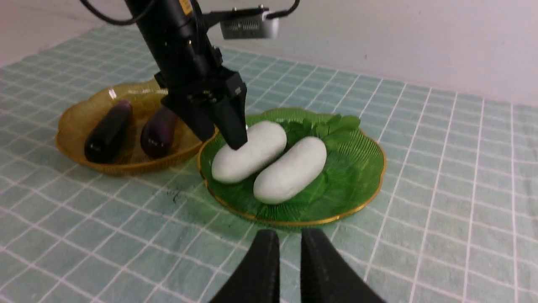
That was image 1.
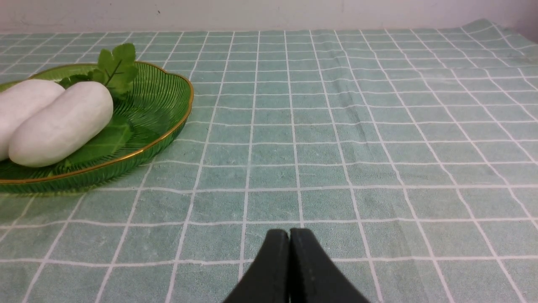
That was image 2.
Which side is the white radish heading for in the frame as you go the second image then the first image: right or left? Right.
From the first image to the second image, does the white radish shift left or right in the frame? Left.
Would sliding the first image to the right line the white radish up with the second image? No.
